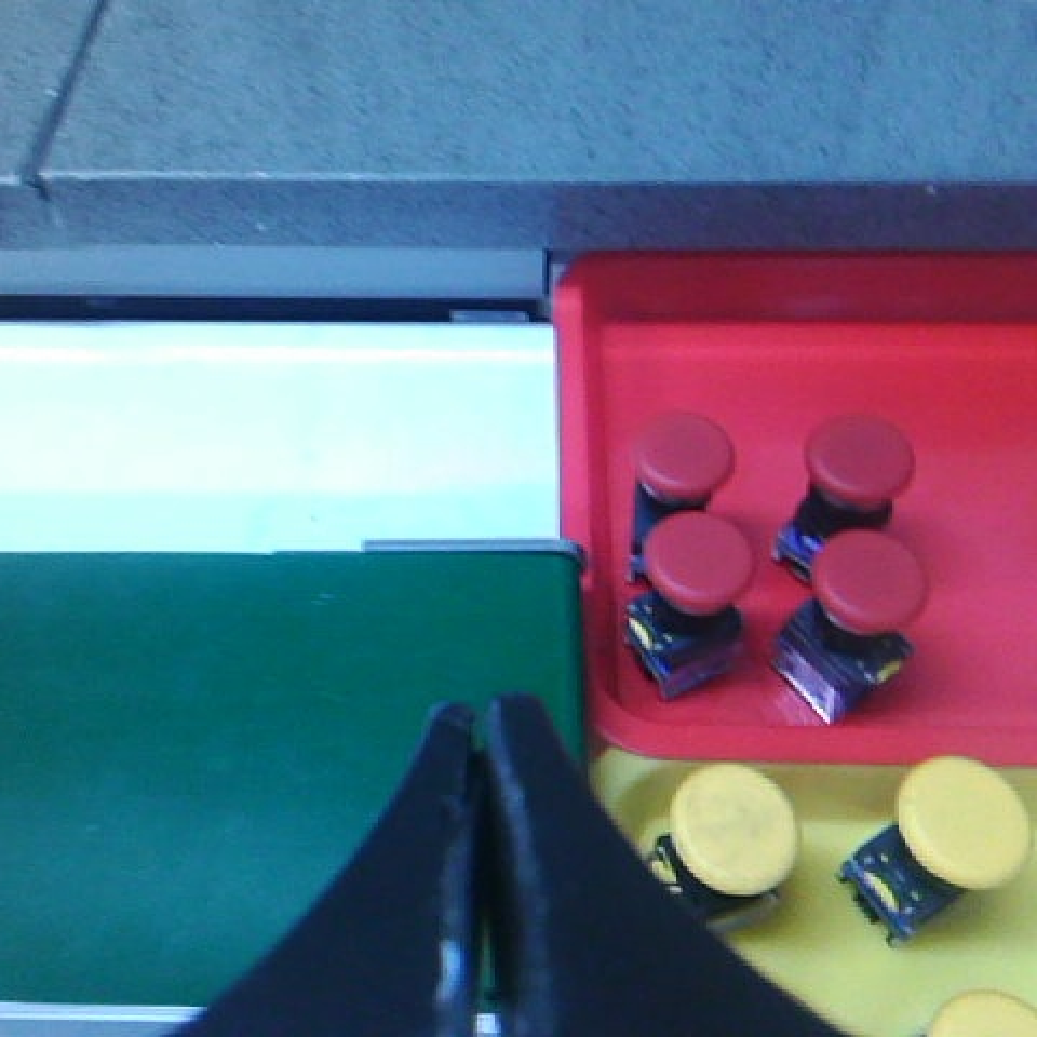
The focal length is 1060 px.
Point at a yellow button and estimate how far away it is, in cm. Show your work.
Position in the image: (962, 819)
Edge pixels: (922, 864), (1006, 780)
Size in pixels = √((1006 − 922)² + (864 − 780)²) = 119 px
Physical size ≈ 3.7 cm
Depth = focal length × physical size ÷ size in pixels = 1060 × 3.7 ÷ 119 = 33.0 cm
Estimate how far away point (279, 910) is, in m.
0.312
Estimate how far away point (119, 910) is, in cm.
31.2
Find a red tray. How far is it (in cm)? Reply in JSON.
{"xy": [1025, 368], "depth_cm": 50.1}
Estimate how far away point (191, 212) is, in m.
0.471
